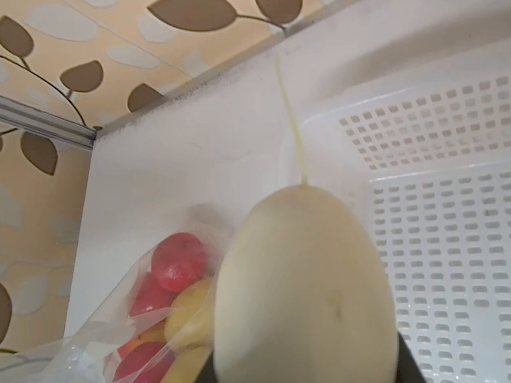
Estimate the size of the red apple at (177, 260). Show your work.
True size ≈ 6.0 cm
Opposite edges: (163, 239), (192, 283)
Apparent size = √((192 − 163)² + (283 − 239)²) = 53 px
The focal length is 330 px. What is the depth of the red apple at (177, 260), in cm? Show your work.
Depth = focal length × true size / apparent size = 330 × 6.0 / 53 = 37.4 cm
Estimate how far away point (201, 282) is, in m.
0.39
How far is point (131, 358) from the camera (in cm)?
37.0
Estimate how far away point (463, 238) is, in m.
0.28
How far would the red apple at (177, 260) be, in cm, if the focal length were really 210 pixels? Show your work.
Depth = focal length × true size / apparent size = 210 × 6.0 / 53 = 23.8 cm
